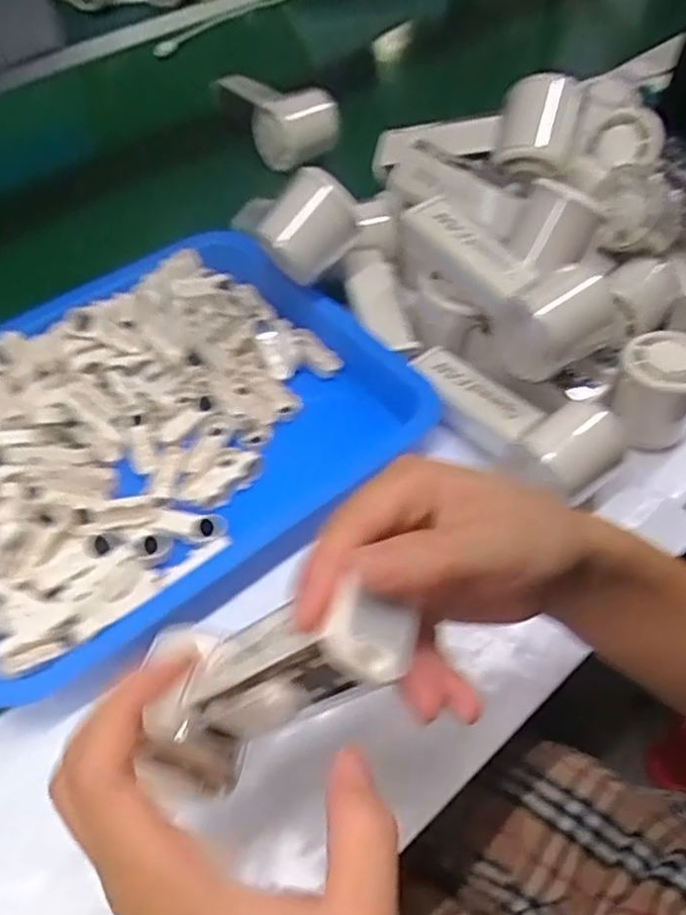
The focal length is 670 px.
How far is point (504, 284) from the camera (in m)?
0.42
